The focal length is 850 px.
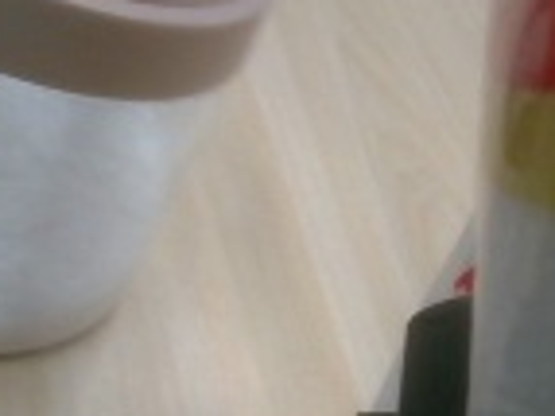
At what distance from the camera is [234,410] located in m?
0.21

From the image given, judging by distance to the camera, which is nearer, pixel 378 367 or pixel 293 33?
pixel 378 367

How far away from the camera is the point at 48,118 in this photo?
152 millimetres

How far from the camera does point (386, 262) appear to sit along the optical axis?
0.27 m

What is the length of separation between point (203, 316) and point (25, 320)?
49 mm

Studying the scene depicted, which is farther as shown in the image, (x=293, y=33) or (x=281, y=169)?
(x=293, y=33)

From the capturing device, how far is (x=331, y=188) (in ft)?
0.93

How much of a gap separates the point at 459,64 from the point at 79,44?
27.7cm

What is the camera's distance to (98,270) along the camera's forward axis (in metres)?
0.19

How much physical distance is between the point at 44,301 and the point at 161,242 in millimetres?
54

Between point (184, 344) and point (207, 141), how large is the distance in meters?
0.08

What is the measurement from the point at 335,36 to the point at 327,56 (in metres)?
0.02

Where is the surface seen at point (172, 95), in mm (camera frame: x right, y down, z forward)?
(-17, -19, 155)

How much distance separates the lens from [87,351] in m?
0.20

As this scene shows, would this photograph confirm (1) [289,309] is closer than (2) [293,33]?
Yes

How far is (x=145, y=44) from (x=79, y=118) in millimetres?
19

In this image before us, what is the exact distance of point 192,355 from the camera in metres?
0.21

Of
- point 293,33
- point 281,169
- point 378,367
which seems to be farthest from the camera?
point 293,33

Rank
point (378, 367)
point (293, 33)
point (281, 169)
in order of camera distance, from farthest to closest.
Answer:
point (293, 33) → point (281, 169) → point (378, 367)

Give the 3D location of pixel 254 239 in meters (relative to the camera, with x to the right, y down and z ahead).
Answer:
(-0.006, 0.009, 0.252)

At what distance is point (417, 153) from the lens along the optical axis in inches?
12.61

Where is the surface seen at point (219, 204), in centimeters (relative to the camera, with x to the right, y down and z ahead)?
(-1.6, -0.1, 25.7)

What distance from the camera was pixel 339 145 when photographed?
302mm
